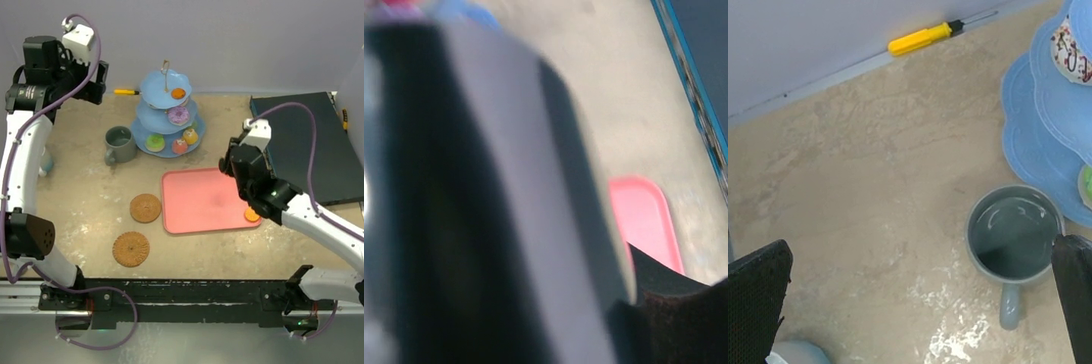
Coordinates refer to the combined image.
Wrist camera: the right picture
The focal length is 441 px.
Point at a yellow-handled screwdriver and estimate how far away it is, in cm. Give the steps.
Pixel: (920, 38)
Edge pixels: (888, 51), (996, 11)
Apparent span = sqrt((996 - 888)**2 + (51 - 11)**2) = 115 px
Physical span ~ 14.6 cm
Depth = focal length * physical span / apparent span = 441 * 14.6 / 115 = 56.0 cm
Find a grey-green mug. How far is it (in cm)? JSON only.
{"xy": [1012, 239], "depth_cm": 46.5}
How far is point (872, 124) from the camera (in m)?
0.539
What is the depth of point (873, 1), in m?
0.499
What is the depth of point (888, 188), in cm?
51.4
